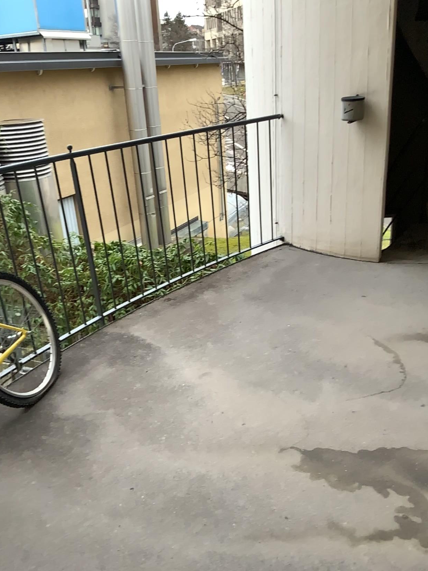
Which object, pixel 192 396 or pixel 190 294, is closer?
pixel 192 396

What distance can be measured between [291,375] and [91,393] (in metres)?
0.96

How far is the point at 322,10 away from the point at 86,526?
3.43 m

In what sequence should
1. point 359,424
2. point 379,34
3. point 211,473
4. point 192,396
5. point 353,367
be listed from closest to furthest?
point 211,473 → point 359,424 → point 192,396 → point 353,367 → point 379,34

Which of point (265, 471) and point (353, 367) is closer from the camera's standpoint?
point (265, 471)

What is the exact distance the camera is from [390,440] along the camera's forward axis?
2189 millimetres

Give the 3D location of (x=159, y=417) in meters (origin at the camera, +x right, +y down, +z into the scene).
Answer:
(-0.24, 0.57, 2.41)

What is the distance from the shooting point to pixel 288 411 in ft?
7.88

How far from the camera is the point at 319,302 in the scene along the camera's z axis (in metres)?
3.47

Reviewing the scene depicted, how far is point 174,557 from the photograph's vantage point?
66.9 inches

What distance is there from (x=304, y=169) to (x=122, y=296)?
1722mm

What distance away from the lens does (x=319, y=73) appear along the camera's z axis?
386cm

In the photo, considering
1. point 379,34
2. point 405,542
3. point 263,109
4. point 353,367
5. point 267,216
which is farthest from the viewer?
point 267,216

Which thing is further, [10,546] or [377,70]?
[377,70]

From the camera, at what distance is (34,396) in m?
2.59

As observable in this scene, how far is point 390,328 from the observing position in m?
3.09

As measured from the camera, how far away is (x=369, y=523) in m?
1.79

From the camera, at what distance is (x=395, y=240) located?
4636 mm

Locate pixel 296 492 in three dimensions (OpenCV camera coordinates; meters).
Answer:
(0.29, 0.73, 1.94)

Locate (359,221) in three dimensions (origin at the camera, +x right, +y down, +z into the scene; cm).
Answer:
(106, -47, 407)

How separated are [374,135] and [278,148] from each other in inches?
36.6

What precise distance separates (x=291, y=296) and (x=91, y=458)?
5.97 feet

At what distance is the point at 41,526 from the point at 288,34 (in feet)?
11.6
